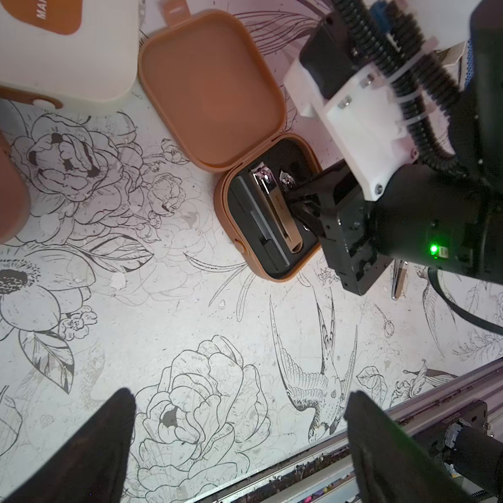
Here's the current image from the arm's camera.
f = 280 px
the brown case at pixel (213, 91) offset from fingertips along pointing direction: 20.8 cm
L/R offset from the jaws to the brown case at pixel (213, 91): left by 2.5 cm
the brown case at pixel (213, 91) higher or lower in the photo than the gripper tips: higher
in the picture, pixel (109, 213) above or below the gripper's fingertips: above
